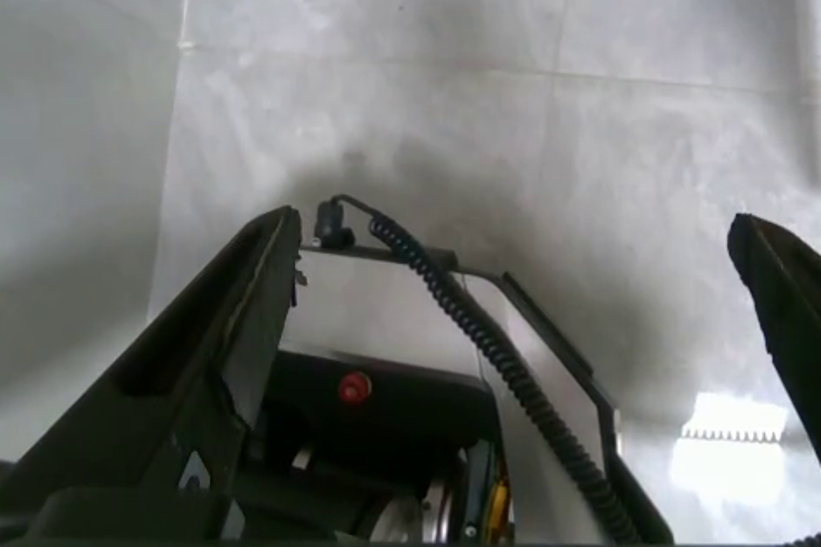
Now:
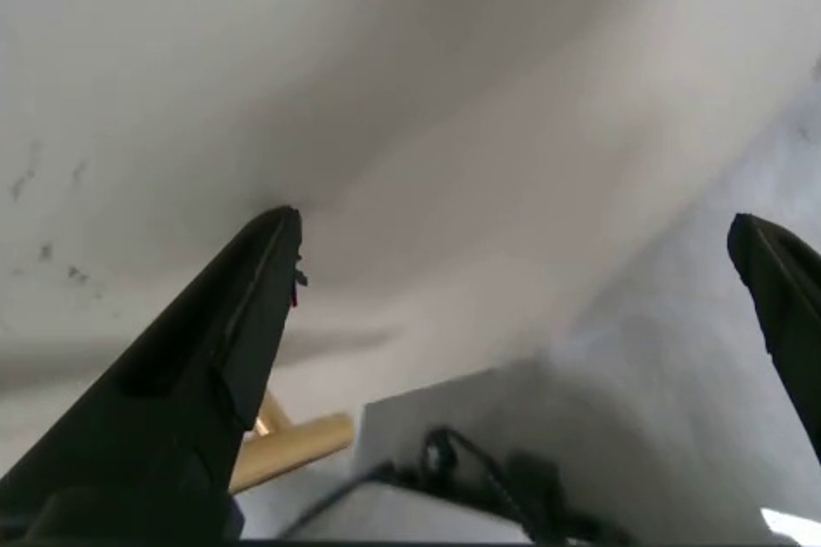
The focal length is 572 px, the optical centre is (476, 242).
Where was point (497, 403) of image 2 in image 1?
[514, 214]
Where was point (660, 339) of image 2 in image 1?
[680, 129]
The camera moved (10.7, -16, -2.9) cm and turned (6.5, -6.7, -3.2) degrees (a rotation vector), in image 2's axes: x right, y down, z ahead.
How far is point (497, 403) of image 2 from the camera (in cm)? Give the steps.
Same point in image 1: (514, 214)
Lens distortion: small
Without the rotation = (514, 214) rotated by (-6.5, 6.7, 3.2) degrees = (582, 283)
Parallax in y = 283 - 403 = -120 px
Pixels from centre = 283 - 242 = 41 px
Depth = (focal length * move down - pixels from centre * move ahead) / parallax = (572 * (-16) - 41 * (-2.9)) / (-120) = (-9152 - (-118.9)) / (-120) = -9033.1 / (-120) = 75.3 cm
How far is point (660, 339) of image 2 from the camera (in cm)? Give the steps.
Same point in image 1: (680, 129)
Lens distortion: small
Without the rotation = (680, 129) rotated by (-6.5, 6.7, 3.2) degrees = (760, 205)
Parallax in y = 205 - 339 = -134 px
Pixels from centre = 205 - 242 = -37 px
Depth = (focal length * move down - pixels from centre * move ahead) / parallax = (572 * (-16) - (-37) * (-2.9)) / (-134) = (-9152 - 107.3) / (-134) = -9259.3 / (-134) = 69.1 cm
